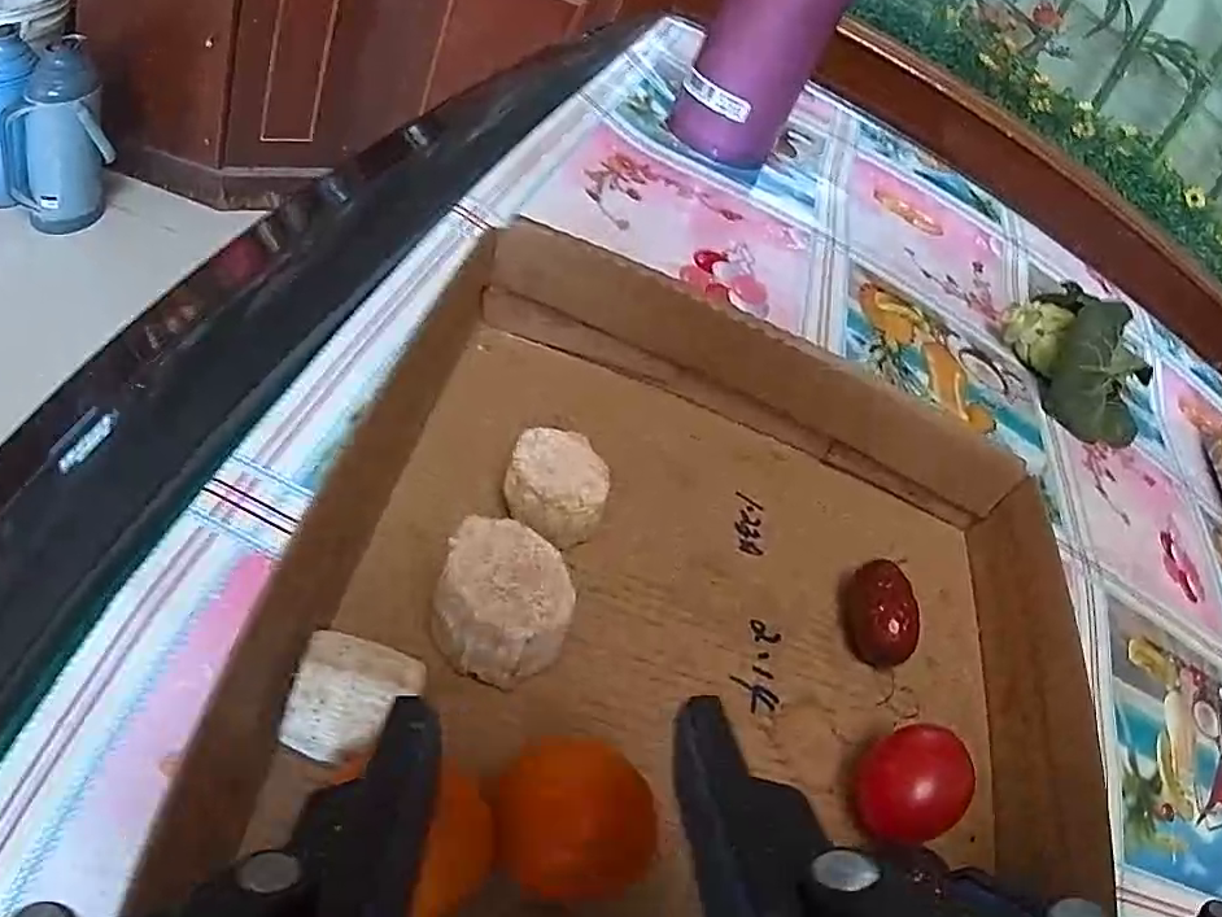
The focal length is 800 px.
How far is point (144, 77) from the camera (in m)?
1.199
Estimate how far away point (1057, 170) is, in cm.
102.5
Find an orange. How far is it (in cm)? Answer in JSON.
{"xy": [572, 803], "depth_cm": 13.4}
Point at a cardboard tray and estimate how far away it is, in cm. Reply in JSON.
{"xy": [716, 416], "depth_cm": 25.8}
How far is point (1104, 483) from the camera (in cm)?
34.7
